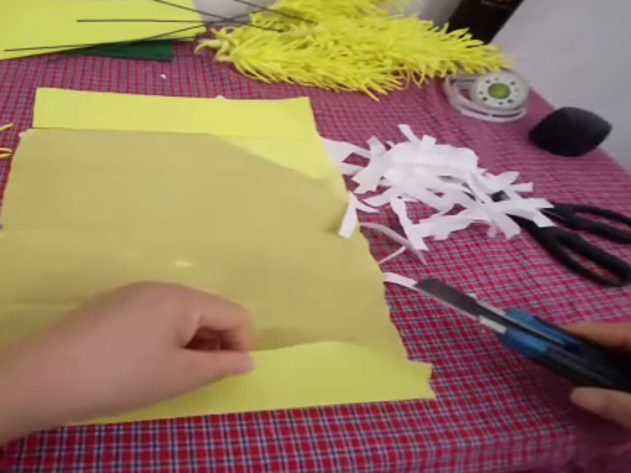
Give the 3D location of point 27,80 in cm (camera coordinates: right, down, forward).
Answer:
(-26.4, -19.1, 38.0)

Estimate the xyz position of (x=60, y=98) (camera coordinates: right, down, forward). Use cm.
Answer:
(-22.2, -16.0, 36.6)

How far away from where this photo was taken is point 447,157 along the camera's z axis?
1.322 feet

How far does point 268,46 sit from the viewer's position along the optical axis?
18.05 inches

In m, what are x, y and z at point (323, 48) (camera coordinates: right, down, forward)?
(0.004, -0.252, 0.471)

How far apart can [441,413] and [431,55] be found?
0.44m

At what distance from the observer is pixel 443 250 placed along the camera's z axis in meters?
0.37

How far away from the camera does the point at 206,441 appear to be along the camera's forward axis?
8.94 inches

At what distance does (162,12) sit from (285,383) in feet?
1.65

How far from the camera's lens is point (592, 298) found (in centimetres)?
37.9

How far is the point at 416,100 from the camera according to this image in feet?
1.71

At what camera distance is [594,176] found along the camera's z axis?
1.647 feet

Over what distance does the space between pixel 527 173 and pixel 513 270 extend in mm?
159

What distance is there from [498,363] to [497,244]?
0.12 m

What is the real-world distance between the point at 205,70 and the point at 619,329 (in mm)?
433

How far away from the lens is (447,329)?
320mm

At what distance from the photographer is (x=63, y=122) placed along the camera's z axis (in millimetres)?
347
